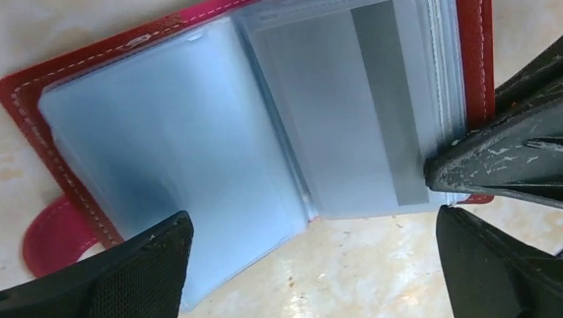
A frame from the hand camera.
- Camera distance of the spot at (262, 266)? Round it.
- 8 in from the camera.
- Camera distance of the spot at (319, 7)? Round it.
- 5 in from the camera.
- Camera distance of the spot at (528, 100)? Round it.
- 5 in from the camera.
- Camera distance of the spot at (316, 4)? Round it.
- 5 in from the camera.
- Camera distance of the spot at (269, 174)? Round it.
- 6 in from the camera.
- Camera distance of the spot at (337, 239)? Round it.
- 9 in from the camera.
